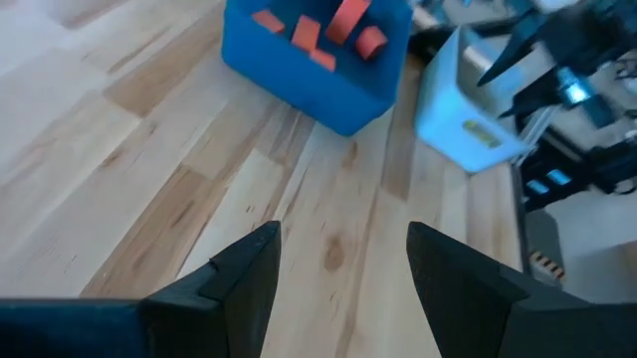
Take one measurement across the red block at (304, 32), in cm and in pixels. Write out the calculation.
Actual size ≈ 3.0 cm
Edge pixels: (295, 29), (318, 38)
Size in pixels = sqrt((318 - 295)^2 + (38 - 29)^2) = 25 px
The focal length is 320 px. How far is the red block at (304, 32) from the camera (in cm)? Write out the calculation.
Depth = focal length * actual size / size in pixels = 320 * 3.0 / 25 = 38.4 cm
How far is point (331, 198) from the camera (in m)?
0.316
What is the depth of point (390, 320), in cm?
28.1
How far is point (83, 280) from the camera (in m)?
0.195
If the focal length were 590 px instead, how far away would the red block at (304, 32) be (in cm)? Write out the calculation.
Depth = focal length * actual size / size in pixels = 590 * 3.0 / 25 = 70.8 cm
